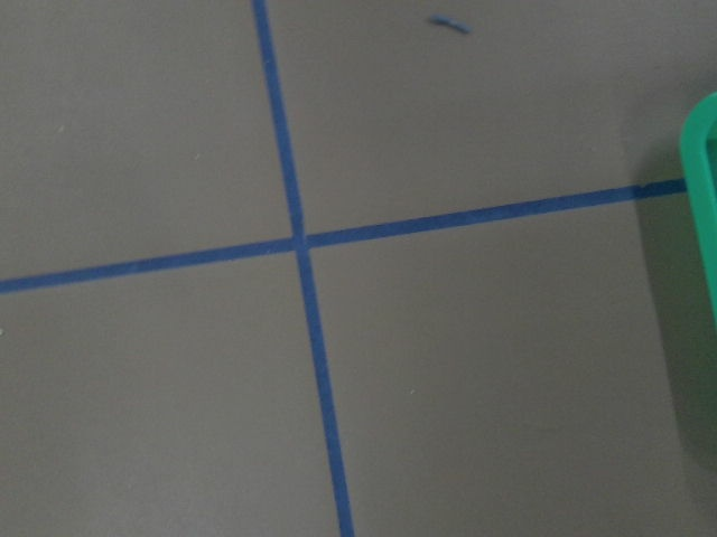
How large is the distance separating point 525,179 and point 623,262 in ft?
0.292

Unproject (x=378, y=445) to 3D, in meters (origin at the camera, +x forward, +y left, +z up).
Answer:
(0.380, -0.014, -0.128)

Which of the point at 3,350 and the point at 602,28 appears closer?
the point at 602,28

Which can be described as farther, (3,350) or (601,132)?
(3,350)

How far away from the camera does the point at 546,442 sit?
370mm

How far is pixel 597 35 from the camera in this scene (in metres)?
0.361

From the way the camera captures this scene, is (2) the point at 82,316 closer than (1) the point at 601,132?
No

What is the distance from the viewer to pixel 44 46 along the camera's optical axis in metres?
0.400

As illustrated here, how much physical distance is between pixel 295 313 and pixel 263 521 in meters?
0.157

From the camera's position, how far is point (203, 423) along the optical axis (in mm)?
390

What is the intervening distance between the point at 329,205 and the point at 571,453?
24.8 centimetres

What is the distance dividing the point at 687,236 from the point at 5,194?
0.505 m

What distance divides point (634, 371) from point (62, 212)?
0.438 metres

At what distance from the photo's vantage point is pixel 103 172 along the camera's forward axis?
39.6 centimetres

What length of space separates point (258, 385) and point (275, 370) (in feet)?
0.055

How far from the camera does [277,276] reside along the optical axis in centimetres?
38.5

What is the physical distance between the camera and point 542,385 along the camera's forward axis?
370 mm

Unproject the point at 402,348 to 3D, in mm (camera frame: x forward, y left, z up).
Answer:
(378, -32, -57)

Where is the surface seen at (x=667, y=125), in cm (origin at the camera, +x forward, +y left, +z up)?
(36.1, -21.5, 10.1)

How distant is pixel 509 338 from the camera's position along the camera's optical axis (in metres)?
0.372

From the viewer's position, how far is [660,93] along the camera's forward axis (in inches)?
14.14
